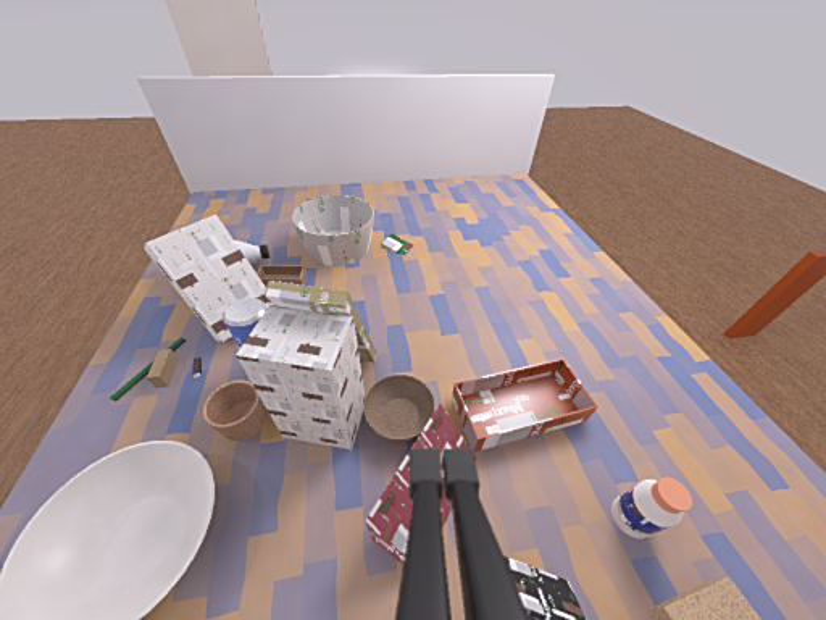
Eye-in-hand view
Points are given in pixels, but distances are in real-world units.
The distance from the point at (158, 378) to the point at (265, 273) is 27.5 cm.
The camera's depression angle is 45 deg.
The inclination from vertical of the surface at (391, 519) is 37 deg.
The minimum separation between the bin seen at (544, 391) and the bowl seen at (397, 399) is 3.4 cm.
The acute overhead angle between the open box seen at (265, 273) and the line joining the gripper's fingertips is 3 deg.
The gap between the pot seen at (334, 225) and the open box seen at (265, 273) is 3.5 cm.
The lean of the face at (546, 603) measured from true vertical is 36 deg.
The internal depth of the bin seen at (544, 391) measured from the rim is 3.8 cm.
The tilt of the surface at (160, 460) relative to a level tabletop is 51 deg.
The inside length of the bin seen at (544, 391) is 17.2 cm.
